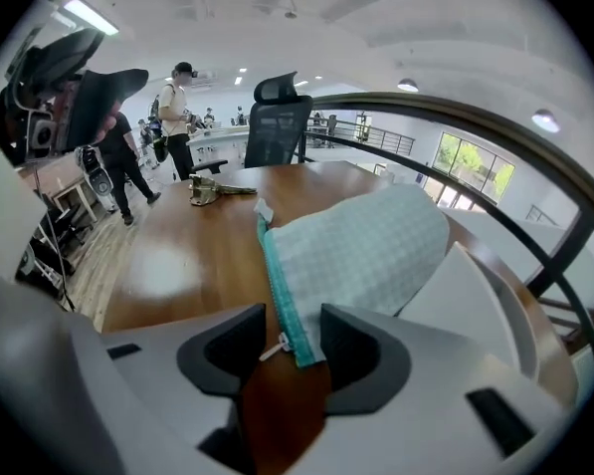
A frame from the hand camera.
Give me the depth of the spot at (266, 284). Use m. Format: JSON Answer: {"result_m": 0.147}
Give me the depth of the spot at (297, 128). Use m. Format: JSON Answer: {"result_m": 0.663}
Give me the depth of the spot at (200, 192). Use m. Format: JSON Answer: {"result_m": 0.258}
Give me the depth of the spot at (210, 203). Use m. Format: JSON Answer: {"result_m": 0.255}
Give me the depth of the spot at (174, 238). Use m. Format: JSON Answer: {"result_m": 0.179}
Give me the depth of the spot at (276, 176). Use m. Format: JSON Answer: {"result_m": 0.367}
